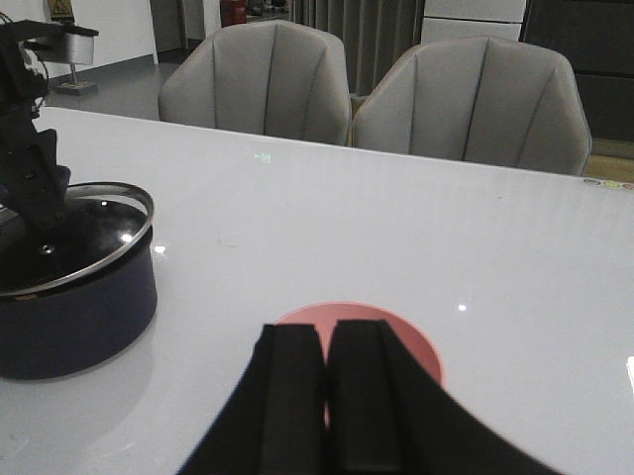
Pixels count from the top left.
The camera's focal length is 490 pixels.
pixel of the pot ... column 74, row 308
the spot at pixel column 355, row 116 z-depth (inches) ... 42.6
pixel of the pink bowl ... column 421, row 346
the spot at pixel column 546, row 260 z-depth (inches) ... 22.9
